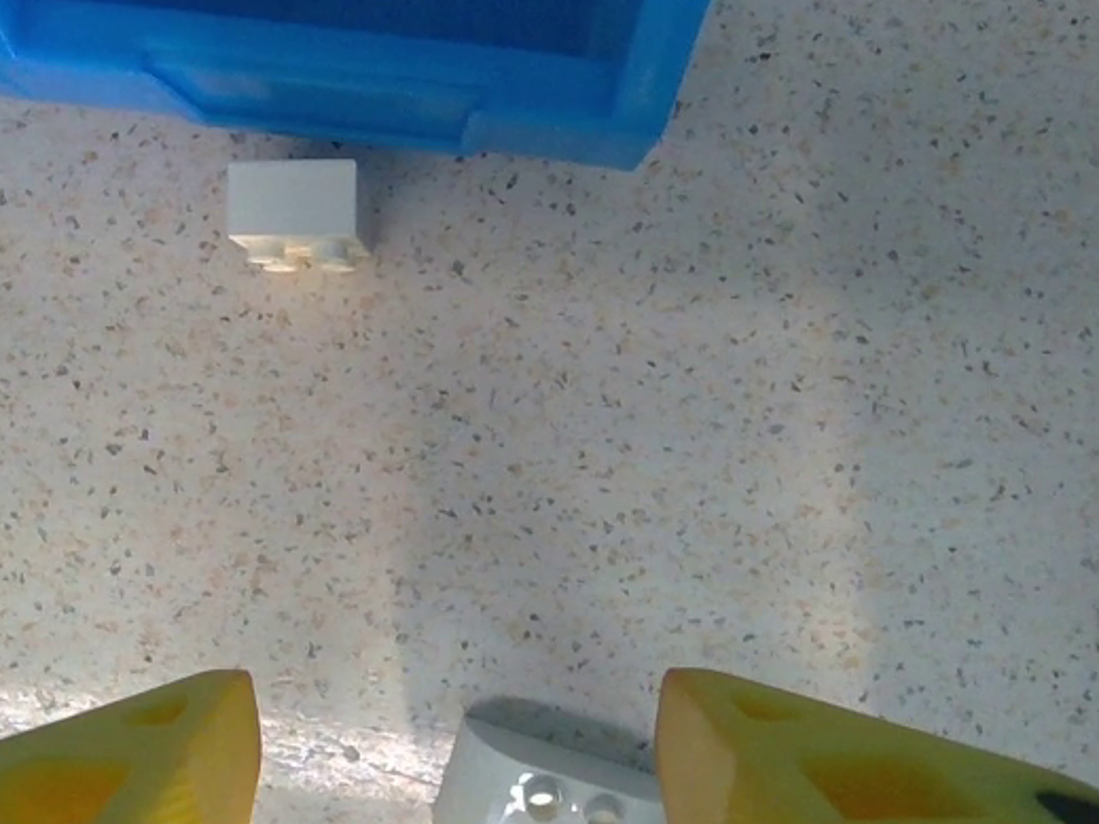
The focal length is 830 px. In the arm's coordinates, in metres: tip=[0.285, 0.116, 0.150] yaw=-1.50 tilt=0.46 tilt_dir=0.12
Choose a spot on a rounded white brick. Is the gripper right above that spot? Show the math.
Rounded white brick: at (543, 810)
Where the gripper would land: (464, 529)
Gap right in the picture ≈ 0.020 m
Gap up in the picture ≈ -0.071 m
Picture right, in the arm's axes = (cos(yaw), sin(yaw)) = (cos(-1.50), sin(-1.50)) = (0.071, -0.997)
Picture up, in the arm's axes = (-sin(yaw), cos(yaw)) = (0.997, 0.071)
Move = gap right × picture right + gap up × picture up = 0.020 × (0.071, -0.997) + (-0.071) × (0.997, 0.071) = (-0.069, -0.025) m
New position = tip + move = (0.285, 0.116) + (-0.069, -0.025) = (0.216, 0.091) m
Distance to move = √((-0.069)² + (-0.025)²) = 0.073 m
Lined up (within 0.02 m)? 0.073 ≥ 0.02, so no
